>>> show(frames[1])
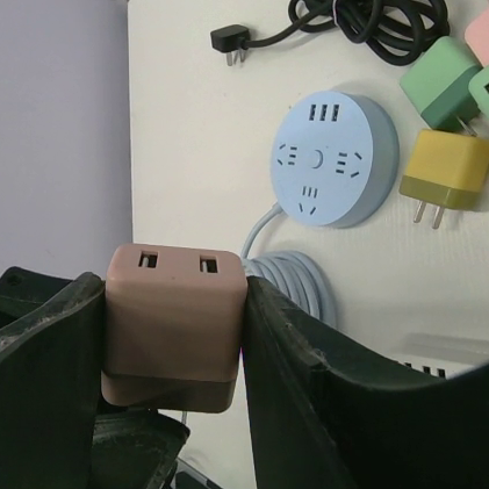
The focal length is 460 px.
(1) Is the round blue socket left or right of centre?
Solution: Right.
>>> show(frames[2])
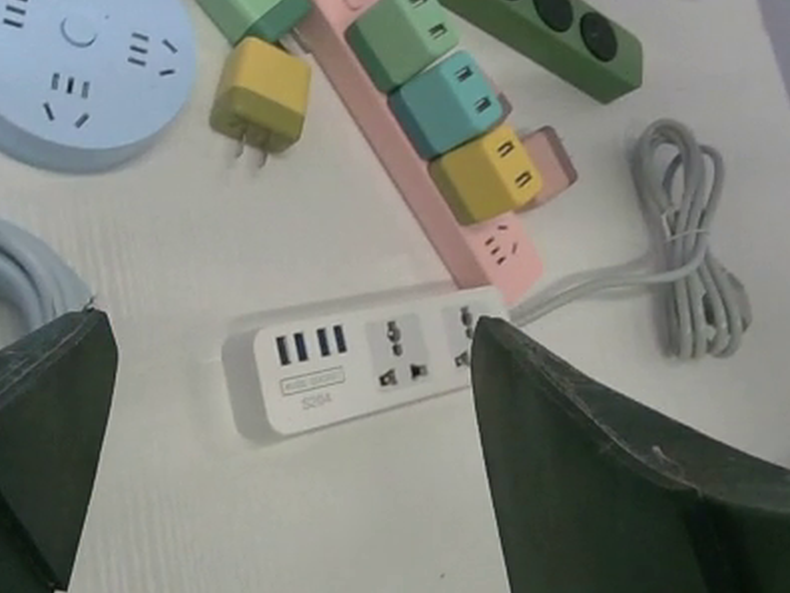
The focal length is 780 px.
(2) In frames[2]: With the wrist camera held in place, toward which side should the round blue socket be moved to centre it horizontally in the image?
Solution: Right.
